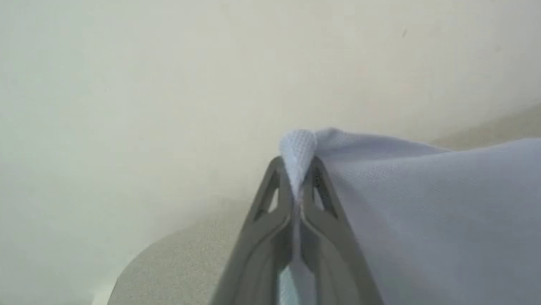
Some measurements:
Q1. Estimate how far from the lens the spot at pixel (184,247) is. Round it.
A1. 52 cm

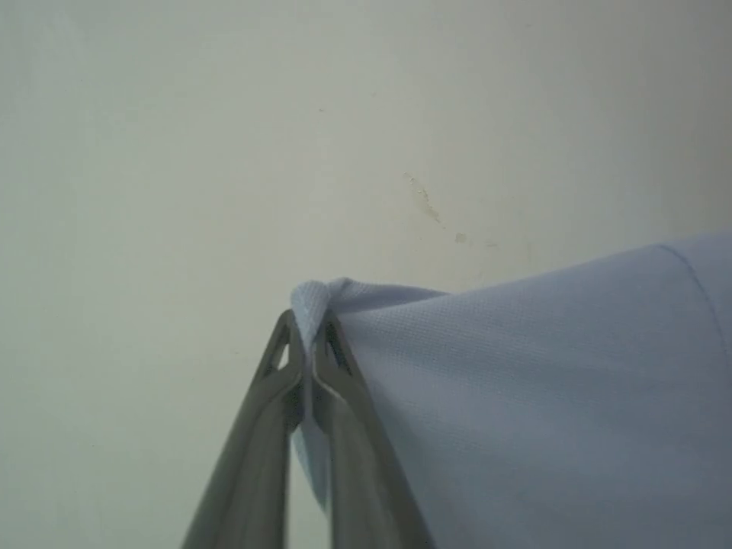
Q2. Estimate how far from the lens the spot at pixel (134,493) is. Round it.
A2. 51 cm

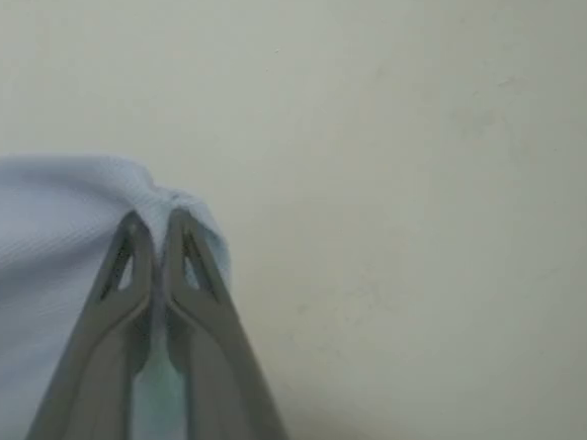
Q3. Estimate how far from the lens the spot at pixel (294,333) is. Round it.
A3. 43 cm

